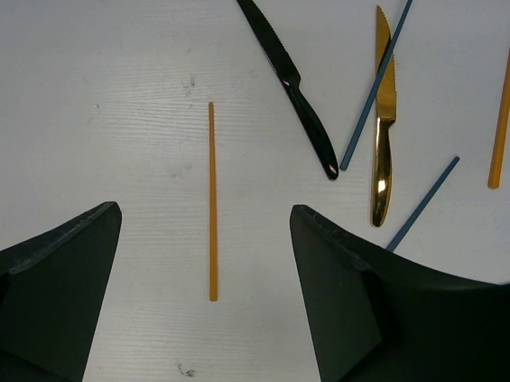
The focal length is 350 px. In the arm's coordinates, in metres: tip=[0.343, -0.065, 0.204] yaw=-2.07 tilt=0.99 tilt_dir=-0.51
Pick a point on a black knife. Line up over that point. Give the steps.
Black knife: pixel (282, 63)
Going straight down, the gripper lands at: (209, 210)
Gap right in the image ≈ 0.070 m
Gap up in the image ≈ 0.142 m
Image right, in the arm's axes = (cos(yaw), sin(yaw)) = (cos(-2.07), sin(-2.07)) = (-0.479, -0.878)
Image up, in the arm's axes = (-sin(yaw), cos(yaw)) = (0.878, -0.479)
Move = gap right × image right + gap up × image up = 0.070 × (-0.479, -0.878) + 0.142 × (0.878, -0.479) = (0.091, -0.129) m
Goal = tip + move = (0.343, -0.065) + (0.091, -0.129) = (0.434, -0.194) m
Length of the move = √(0.091² + (-0.129)²) = 0.158 m
Already lined up (within 0.02 m)? 0.158 ≥ 0.02, so no
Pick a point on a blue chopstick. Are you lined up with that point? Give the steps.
Blue chopstick: pixel (362, 119)
Going straight down, the gripper lands at: (209, 210)
Gap right in the image ≈ 0.147 m
Gap up in the image ≈ 0.088 m
Image right, in the arm's axes = (cos(yaw), sin(yaw)) = (cos(-2.07), sin(-2.07)) = (-0.479, -0.878)
Image up, in the arm's axes = (-sin(yaw), cos(yaw)) = (0.878, -0.479)
Move = gap right × image right + gap up × image up = 0.147 × (-0.479, -0.878) + 0.088 × (0.878, -0.479) = (0.007, -0.171) m
Goal = tip + move = (0.343, -0.065) + (0.007, -0.171) = (0.350, -0.236) m
Length of the move = √(0.007² + (-0.171)²) = 0.171 m
Lined up (within 0.02 m)? 0.171 ≥ 0.02, so no
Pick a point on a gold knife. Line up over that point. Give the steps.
Gold knife: pixel (386, 93)
Going straight down, the gripper lands at: (209, 210)
Gap right in the image ≈ 0.170 m
Gap up in the image ≈ 0.113 m
Image right, in the arm's axes = (cos(yaw), sin(yaw)) = (cos(-2.07), sin(-2.07)) = (-0.479, -0.878)
Image up, in the arm's axes = (-sin(yaw), cos(yaw)) = (0.878, -0.479)
Move = gap right × image right + gap up × image up = 0.170 × (-0.479, -0.878) + 0.113 × (0.878, -0.479) = (0.018, -0.203) m
Goal = tip + move = (0.343, -0.065) + (0.018, -0.203) = (0.361, -0.268) m
Length of the move = √(0.018² + (-0.203)²) = 0.204 m
Already lined up (within 0.02 m)? 0.204 ≥ 0.02, so no
